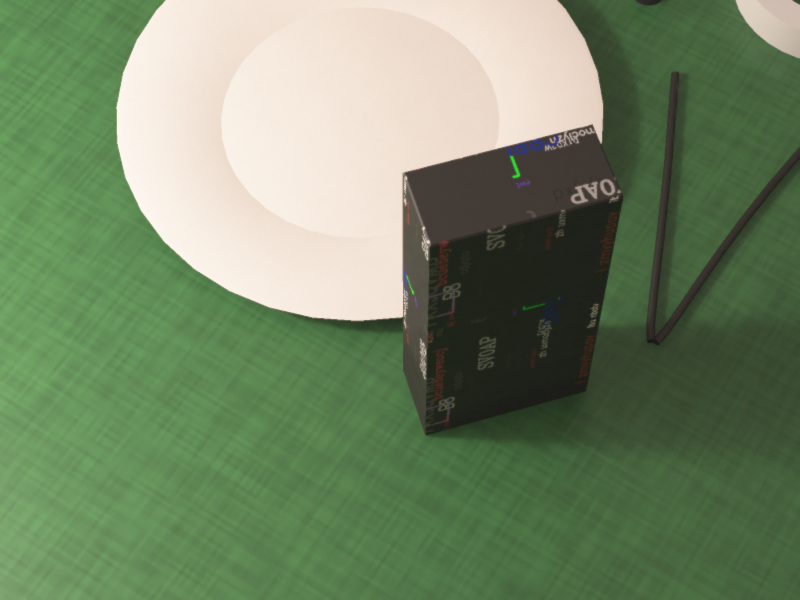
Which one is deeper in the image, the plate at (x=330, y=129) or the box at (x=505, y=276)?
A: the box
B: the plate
B
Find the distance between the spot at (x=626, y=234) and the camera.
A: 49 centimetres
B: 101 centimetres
B
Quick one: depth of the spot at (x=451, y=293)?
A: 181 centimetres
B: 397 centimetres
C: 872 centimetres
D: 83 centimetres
D
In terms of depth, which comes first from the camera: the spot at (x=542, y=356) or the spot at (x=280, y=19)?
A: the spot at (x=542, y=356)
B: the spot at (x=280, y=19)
A
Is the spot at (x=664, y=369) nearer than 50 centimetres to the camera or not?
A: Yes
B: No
B
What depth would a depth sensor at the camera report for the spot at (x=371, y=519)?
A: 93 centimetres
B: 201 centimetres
A
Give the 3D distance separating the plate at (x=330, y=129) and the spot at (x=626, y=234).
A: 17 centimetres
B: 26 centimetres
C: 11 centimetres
A
